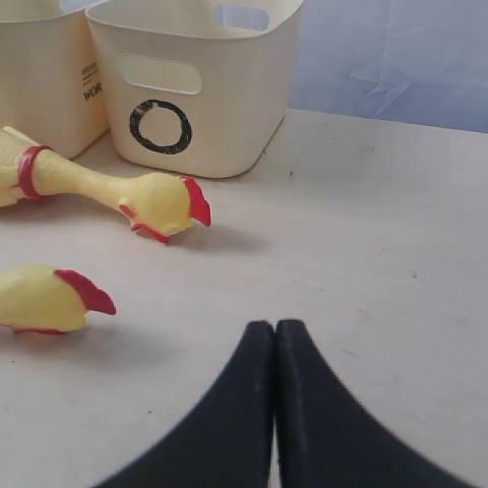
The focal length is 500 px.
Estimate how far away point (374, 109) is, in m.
0.793
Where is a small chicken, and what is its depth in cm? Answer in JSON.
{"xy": [28, 299], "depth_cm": 29.8}
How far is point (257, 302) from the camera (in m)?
0.375
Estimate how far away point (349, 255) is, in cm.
42.8
